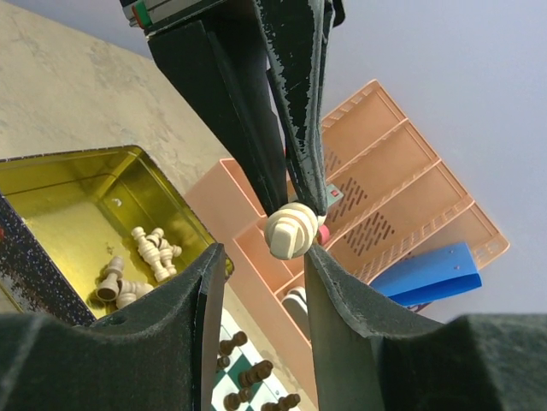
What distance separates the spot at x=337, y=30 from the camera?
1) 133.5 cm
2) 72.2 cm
2

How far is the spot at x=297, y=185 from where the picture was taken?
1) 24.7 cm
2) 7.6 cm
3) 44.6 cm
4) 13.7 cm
4

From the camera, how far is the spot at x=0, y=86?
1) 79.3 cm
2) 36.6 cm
2

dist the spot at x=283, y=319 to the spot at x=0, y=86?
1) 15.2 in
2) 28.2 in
1

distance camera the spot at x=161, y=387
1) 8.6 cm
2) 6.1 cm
2

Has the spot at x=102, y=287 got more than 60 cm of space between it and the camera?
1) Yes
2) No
2

